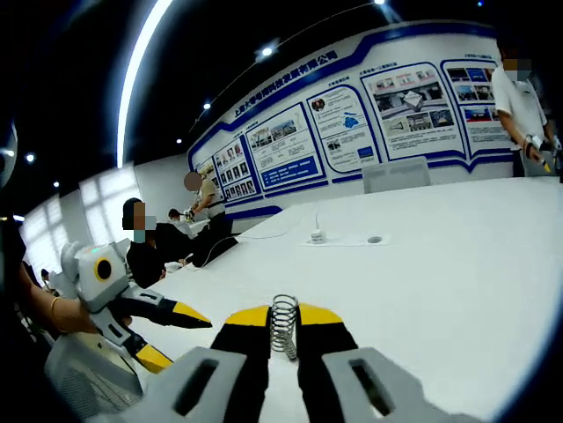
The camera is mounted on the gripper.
- Distance of the point at (x=408, y=324) from the lens?
- Looking through the camera, the point at (x=408, y=324) is about 0.18m away.
- how far behind the point at (x=393, y=122), depth-wise, is the point at (x=274, y=135)?
- Along the optical axis, the point at (x=274, y=135) is offset behind the point at (x=393, y=122) by 0.99m.
- closer to camera: the point at (x=376, y=322) or the point at (x=261, y=168)?
- From the camera's viewpoint, the closer of the point at (x=376, y=322) and the point at (x=261, y=168) is the point at (x=376, y=322).
- How much distance separates the camera from the point at (x=339, y=115)?
- The point at (x=339, y=115) is at a depth of 1.89m.
- Is the gap between the camera and the point at (x=313, y=263) smaller than 0.2m? (yes/no)
- No
- Give the 3D distance separating the point at (x=274, y=135) and the point at (x=376, y=322).
- The Euclidean distance from the point at (x=274, y=135) to the point at (x=376, y=322) measures 2.73m.
